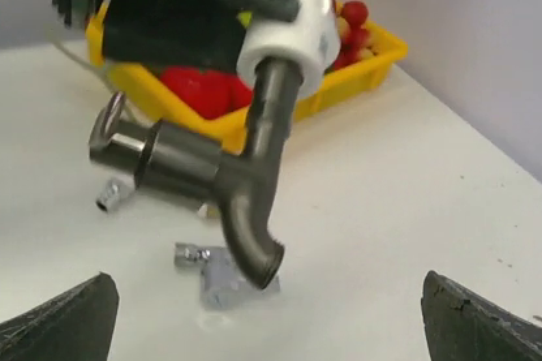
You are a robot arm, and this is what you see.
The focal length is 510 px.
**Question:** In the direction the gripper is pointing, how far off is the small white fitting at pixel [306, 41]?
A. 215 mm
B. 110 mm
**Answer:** B

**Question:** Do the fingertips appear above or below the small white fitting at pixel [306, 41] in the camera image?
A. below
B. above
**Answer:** A

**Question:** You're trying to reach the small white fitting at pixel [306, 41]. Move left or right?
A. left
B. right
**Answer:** B

